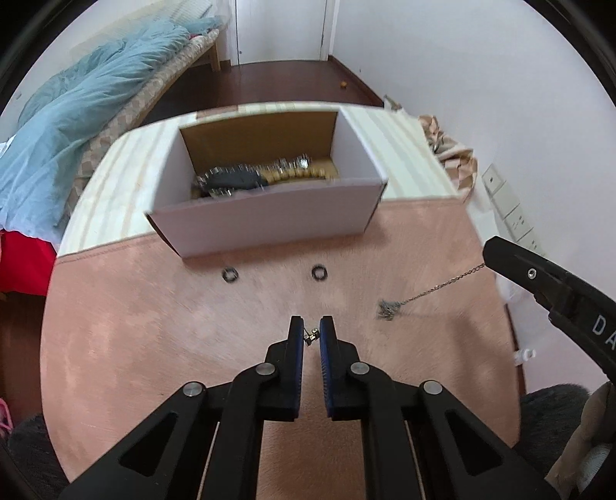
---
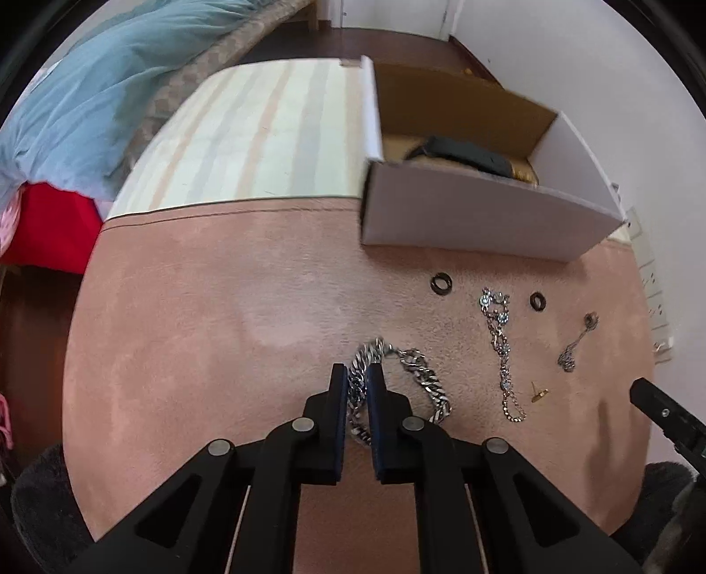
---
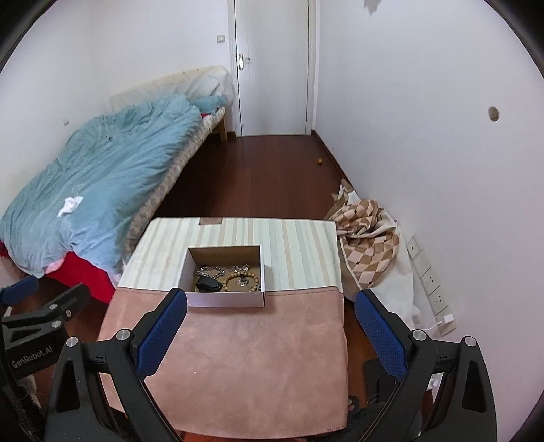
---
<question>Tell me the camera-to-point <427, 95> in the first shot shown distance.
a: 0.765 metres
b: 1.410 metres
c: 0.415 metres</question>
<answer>a</answer>
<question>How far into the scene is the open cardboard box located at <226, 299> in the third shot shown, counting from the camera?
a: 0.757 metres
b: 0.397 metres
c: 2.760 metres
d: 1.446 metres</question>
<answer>b</answer>
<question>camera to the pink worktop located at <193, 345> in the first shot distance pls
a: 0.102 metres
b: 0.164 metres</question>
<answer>b</answer>
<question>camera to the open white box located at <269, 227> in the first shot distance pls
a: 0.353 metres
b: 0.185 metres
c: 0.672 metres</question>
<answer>b</answer>
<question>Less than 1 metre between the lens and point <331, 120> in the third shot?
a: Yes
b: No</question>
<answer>b</answer>
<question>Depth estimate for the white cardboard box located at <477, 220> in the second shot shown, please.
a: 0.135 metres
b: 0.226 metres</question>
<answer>a</answer>
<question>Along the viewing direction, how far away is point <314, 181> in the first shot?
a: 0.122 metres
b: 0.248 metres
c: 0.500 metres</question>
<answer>b</answer>
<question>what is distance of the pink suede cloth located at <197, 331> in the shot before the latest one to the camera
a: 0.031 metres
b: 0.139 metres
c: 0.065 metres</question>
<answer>b</answer>
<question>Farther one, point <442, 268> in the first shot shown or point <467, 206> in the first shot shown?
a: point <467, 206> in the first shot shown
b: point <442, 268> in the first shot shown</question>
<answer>a</answer>
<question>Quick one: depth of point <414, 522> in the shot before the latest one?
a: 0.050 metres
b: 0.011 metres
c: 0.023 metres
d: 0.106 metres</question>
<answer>d</answer>
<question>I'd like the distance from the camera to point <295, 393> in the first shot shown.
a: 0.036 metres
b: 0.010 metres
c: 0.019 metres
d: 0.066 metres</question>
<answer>d</answer>
